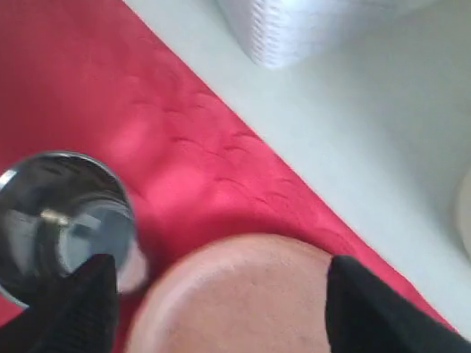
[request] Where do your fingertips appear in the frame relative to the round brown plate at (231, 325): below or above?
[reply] The fingertips appear above the round brown plate at (231, 325) in the frame.
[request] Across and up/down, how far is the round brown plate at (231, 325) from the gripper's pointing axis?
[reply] Go 0.2 in to the right and 3.7 in down.
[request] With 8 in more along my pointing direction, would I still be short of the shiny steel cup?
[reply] No
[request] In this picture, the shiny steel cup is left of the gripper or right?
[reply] From what I can see, left.
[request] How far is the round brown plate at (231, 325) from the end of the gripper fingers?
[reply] approx 5.2 in
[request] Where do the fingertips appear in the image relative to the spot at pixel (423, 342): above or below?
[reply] In the image, the fingertips are above the spot at pixel (423, 342).
